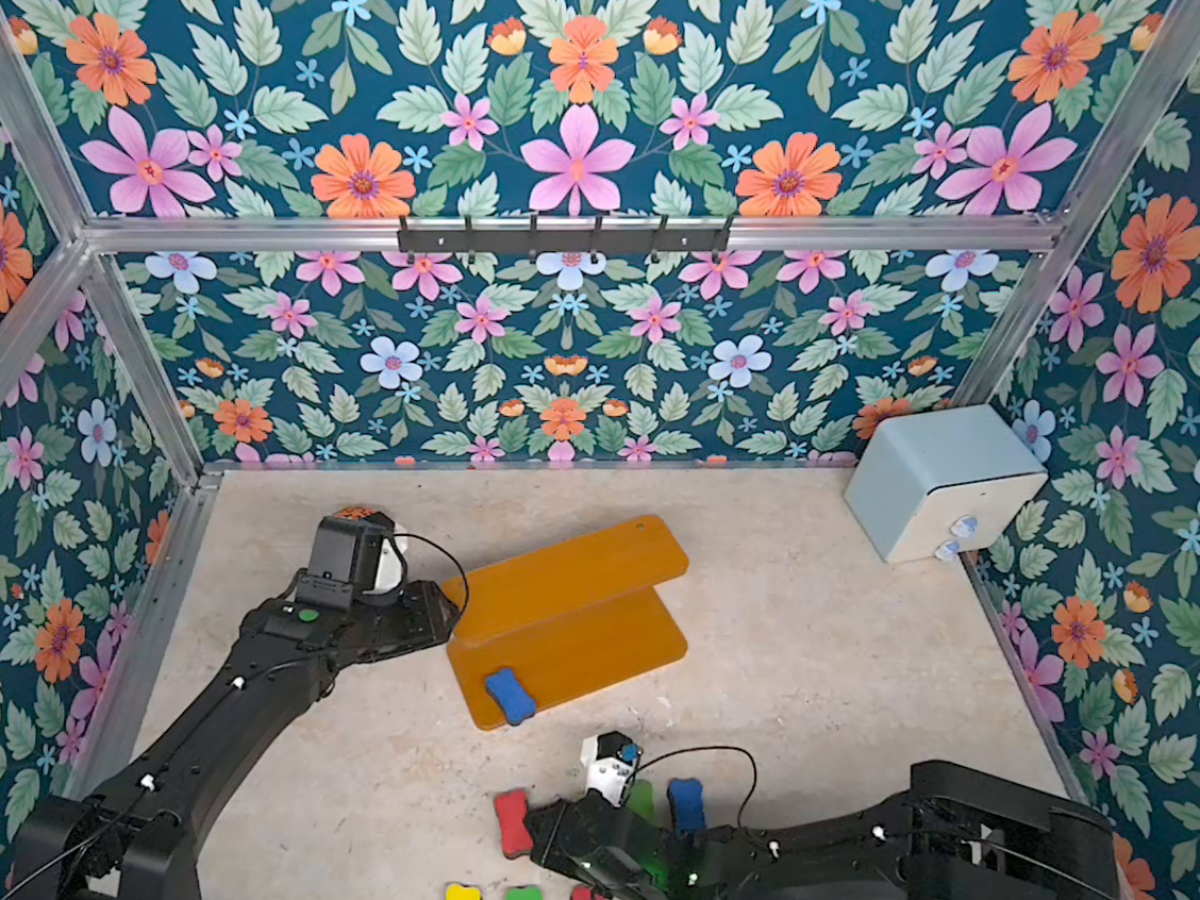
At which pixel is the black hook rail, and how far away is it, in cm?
(469, 239), 93.6 cm
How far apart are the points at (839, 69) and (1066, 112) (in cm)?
26.9
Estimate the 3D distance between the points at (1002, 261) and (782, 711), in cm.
64.1
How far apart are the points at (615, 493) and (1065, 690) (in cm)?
64.0
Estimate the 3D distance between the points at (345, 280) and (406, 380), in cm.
17.6
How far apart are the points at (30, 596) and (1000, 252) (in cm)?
125.2
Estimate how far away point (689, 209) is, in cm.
94.9
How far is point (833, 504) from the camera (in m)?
1.190
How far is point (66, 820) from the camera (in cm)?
43.4
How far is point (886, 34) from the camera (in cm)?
80.0
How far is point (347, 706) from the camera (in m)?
0.976
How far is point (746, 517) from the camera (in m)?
1.172
